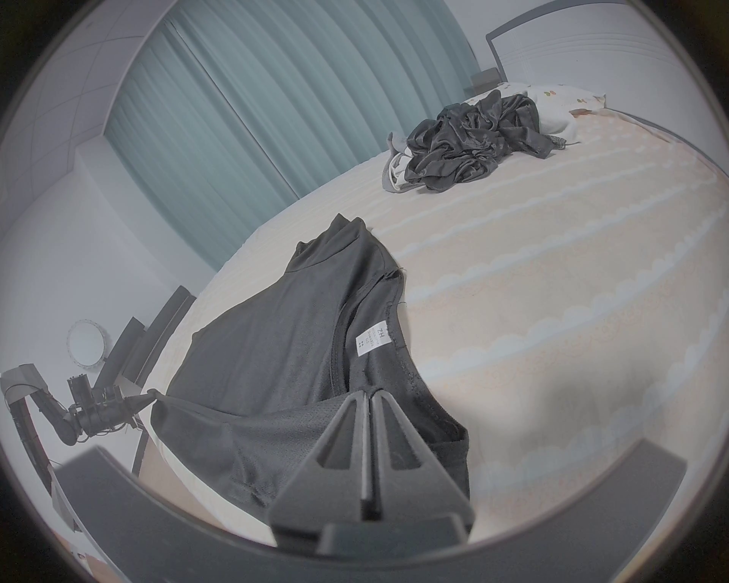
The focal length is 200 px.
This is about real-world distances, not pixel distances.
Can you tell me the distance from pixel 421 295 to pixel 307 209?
2.532 ft

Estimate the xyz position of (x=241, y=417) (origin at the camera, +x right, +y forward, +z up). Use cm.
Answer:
(-13.7, 17.3, -14.0)

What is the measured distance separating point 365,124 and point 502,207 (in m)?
1.437

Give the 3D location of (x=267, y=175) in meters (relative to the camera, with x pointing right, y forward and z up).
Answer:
(-0.821, 1.401, 0.983)

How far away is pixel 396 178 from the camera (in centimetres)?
37.8

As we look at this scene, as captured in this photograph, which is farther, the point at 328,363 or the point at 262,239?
the point at 262,239

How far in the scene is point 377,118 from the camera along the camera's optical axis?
109.9cm

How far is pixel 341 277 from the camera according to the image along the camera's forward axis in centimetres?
25.4

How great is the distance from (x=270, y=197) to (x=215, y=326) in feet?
5.034

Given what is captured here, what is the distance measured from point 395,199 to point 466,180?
0.142m

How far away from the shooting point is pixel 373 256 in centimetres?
25.3

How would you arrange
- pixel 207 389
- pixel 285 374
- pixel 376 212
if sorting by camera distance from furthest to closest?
pixel 376 212 > pixel 207 389 > pixel 285 374

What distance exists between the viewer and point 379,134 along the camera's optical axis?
117.8 cm

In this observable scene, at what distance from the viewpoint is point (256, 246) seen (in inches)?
33.25

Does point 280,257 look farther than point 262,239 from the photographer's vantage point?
No

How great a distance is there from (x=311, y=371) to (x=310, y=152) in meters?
1.636

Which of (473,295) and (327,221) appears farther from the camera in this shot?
(327,221)

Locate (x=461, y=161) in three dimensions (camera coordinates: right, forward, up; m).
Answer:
(0.173, 0.287, 0.231)

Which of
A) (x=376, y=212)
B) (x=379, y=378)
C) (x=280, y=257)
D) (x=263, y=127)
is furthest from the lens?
(x=263, y=127)

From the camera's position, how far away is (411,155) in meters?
0.331

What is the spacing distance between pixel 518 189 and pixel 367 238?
0.230 m

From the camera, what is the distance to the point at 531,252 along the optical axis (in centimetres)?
14.6

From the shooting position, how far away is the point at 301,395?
0.159 meters
